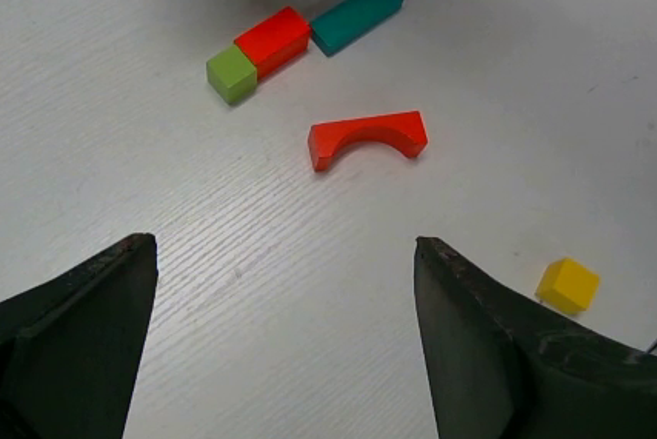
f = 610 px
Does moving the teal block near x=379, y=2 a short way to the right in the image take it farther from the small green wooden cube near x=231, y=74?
Yes.
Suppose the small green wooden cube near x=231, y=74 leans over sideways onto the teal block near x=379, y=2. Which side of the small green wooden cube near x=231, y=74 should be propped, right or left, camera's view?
Right.
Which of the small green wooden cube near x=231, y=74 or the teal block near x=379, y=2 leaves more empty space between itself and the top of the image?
The small green wooden cube.
